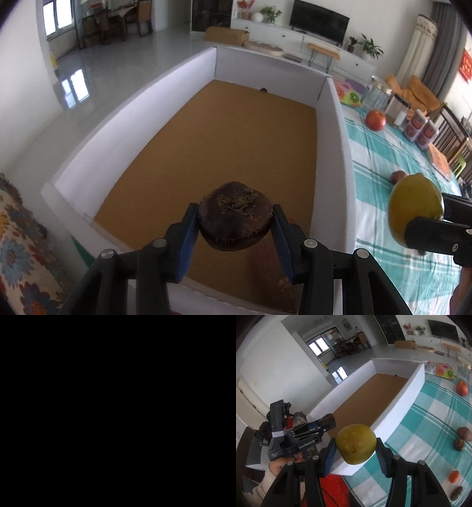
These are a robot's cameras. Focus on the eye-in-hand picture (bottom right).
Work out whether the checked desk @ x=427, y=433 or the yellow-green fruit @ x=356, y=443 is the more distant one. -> The checked desk.
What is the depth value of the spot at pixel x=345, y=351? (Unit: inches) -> 144.7 in.
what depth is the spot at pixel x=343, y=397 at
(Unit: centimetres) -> 44.8 cm.
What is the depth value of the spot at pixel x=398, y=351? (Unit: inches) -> 72.2 in.
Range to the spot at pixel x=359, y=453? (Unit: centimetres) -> 9.1 cm.
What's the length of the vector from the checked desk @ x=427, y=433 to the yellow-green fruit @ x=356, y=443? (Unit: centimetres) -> 24.1 cm.
